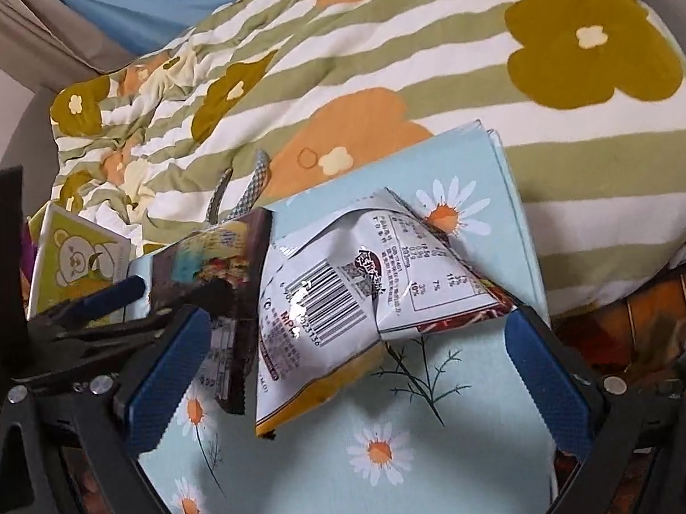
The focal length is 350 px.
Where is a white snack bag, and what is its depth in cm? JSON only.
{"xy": [366, 275], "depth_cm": 13.6}
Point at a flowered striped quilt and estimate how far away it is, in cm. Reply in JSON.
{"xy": [441, 16], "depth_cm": 51.8}
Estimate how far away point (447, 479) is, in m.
0.140
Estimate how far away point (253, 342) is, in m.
0.173
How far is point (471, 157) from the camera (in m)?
0.206
